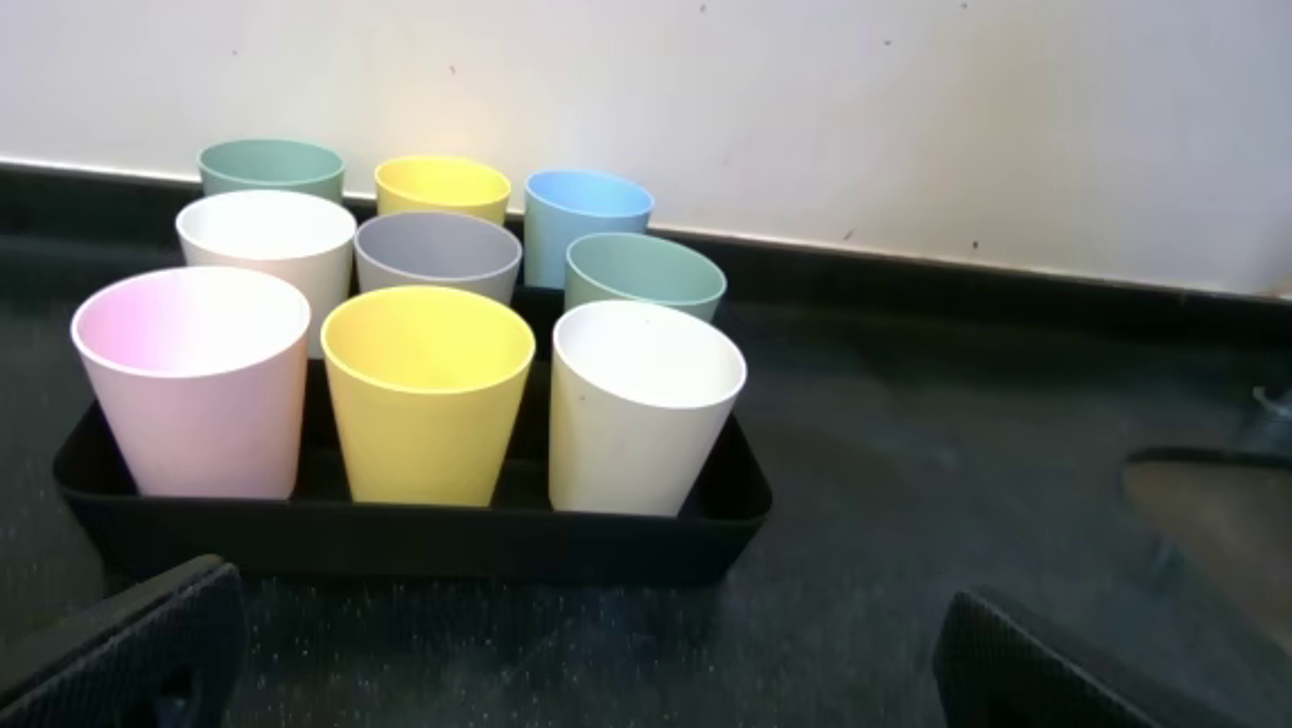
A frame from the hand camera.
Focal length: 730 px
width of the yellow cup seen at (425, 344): 0.066m
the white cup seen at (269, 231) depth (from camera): 0.366m
